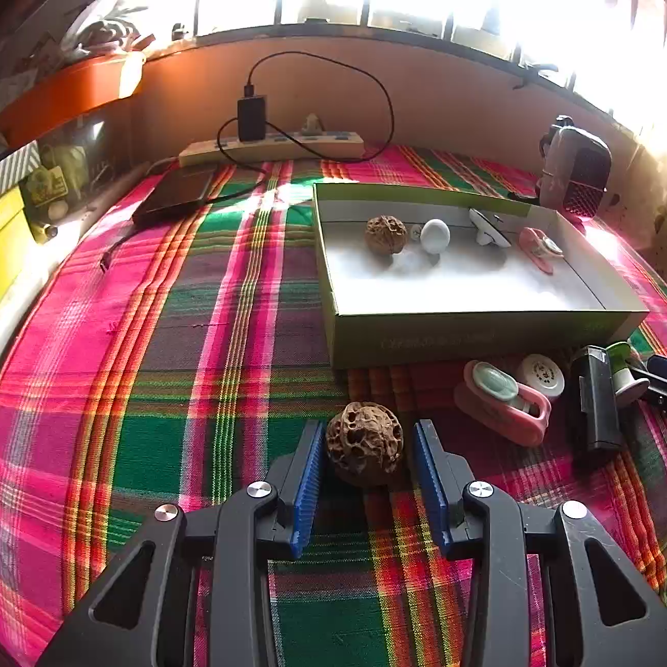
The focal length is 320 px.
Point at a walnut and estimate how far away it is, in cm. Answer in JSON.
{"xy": [363, 438], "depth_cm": 10.5}
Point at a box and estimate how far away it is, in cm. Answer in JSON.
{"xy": [429, 295], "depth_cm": 19.4}
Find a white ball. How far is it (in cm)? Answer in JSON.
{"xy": [434, 239], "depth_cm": 21.2}
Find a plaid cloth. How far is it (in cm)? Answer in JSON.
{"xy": [152, 380], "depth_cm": 13.3}
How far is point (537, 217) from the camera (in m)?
0.264
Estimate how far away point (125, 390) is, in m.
0.127
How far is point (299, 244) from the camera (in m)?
0.217
